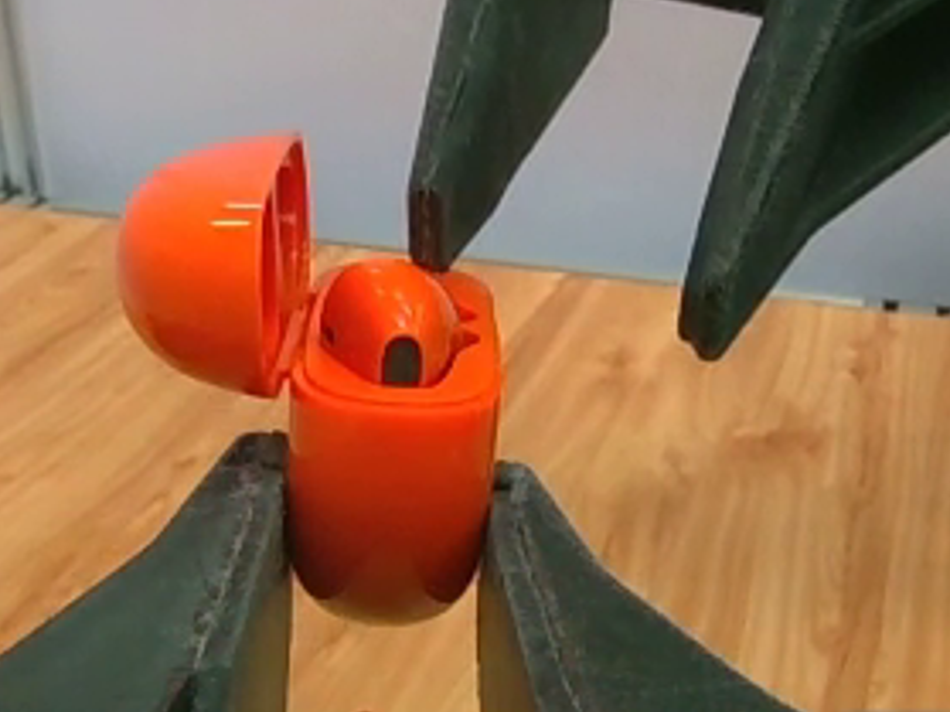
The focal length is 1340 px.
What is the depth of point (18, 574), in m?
0.550
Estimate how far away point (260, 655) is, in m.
0.111
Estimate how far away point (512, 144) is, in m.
0.170
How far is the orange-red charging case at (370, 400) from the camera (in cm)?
13.0
